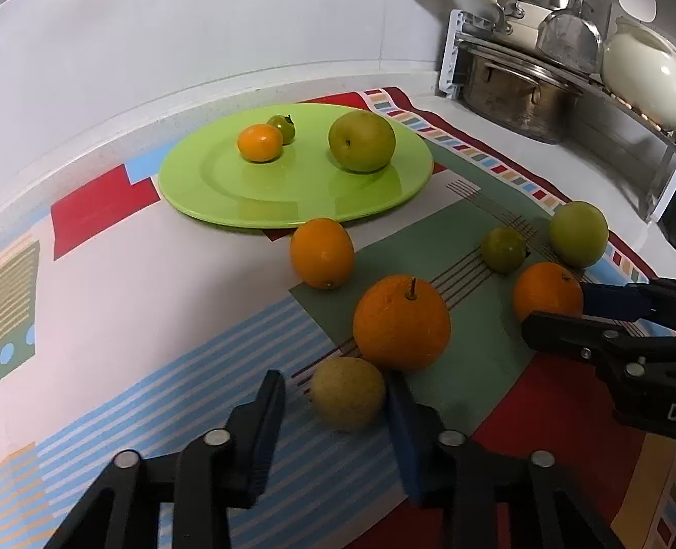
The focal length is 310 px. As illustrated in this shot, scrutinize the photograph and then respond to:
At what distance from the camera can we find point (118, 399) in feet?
0.36

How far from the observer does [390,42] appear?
359 millimetres

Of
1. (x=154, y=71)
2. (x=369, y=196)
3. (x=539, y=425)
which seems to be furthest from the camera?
(x=154, y=71)

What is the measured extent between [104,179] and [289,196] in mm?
189

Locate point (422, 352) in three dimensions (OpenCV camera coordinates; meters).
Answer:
(0.032, 0.029, 0.112)

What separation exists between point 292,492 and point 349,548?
31 millimetres

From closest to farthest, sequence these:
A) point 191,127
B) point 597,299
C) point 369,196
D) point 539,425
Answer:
point 539,425, point 597,299, point 369,196, point 191,127

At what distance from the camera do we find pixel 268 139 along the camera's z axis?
0.23m

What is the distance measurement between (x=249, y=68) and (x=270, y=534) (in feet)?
1.26

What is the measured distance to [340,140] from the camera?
0.21 metres

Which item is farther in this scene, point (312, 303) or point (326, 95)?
point (326, 95)

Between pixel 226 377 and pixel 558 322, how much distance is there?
148 mm

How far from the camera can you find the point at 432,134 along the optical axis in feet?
1.04

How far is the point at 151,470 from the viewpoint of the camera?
6.0cm

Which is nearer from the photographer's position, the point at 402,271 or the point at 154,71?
the point at 402,271

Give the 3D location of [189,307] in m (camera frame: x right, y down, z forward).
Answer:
(-0.077, 0.016, 0.149)

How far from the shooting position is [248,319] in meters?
0.15

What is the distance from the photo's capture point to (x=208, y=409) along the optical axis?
11.4 cm

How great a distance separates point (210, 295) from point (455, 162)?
24.4 centimetres

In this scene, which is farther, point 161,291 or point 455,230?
point 455,230

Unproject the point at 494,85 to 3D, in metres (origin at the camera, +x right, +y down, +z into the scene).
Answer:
(0.226, -0.279, 0.355)

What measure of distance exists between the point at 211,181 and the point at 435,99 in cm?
40.2

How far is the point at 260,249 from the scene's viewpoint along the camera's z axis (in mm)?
179
